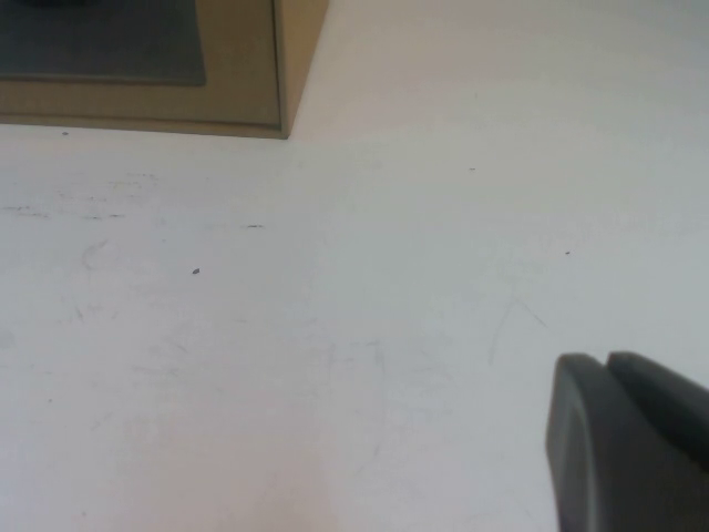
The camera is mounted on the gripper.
measured depth of the spot at x=439, y=98	489mm
measured depth of the spot at x=610, y=83	503mm
measured depth of the spot at x=334, y=197	395mm
measured depth of the spot at x=510, y=247	359mm
measured depth of the spot at x=379, y=44	561mm
measured depth of the spot at x=461, y=139	444mm
the spot at x=43, y=369 depth value	296mm
